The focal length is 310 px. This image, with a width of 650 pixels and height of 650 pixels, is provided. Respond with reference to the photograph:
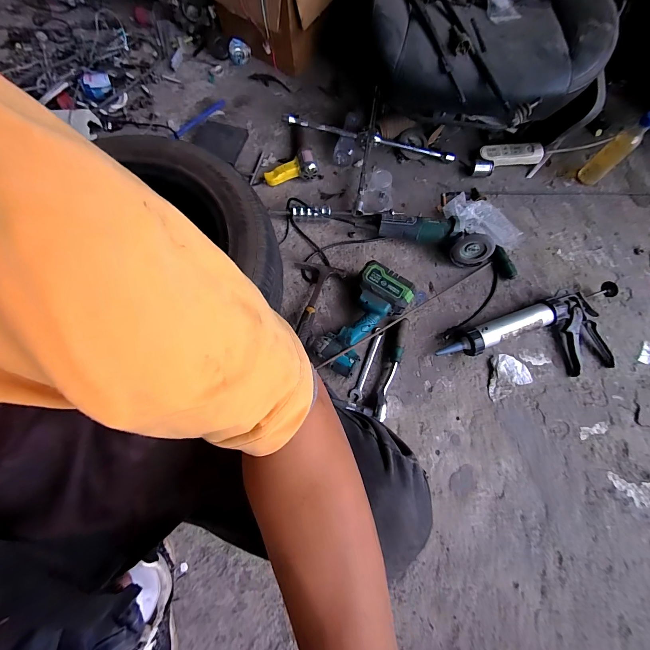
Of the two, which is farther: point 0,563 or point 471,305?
point 471,305

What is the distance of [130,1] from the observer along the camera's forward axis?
108.4cm

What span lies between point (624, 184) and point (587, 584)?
100.2cm

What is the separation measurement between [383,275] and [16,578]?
688 millimetres

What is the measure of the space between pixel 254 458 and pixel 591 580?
78.4cm

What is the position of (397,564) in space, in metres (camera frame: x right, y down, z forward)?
(0.053, 0.174, 0.228)

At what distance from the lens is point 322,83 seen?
1.022m

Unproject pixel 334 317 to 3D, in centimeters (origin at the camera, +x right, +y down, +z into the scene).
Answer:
(2.3, -1.9, 77.5)

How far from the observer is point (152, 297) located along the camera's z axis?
124 mm

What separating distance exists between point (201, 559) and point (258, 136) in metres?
1.096

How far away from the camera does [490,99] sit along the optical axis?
69.6 cm

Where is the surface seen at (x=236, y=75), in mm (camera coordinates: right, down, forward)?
(-295, -833, 1050)

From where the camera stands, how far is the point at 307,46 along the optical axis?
3.230 ft

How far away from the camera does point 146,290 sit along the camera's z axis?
4.81 inches

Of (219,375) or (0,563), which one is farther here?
(0,563)

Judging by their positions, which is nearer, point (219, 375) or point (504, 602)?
point (219, 375)

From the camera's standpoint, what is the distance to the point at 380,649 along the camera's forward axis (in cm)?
16.1

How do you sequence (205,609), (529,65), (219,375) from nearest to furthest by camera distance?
(219,375) < (205,609) < (529,65)

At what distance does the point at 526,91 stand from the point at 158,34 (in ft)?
4.050

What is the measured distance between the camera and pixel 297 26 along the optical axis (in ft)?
3.018

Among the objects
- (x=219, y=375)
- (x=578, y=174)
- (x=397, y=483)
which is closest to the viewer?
(x=219, y=375)

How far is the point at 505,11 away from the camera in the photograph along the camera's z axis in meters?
0.694

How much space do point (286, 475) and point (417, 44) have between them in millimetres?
885
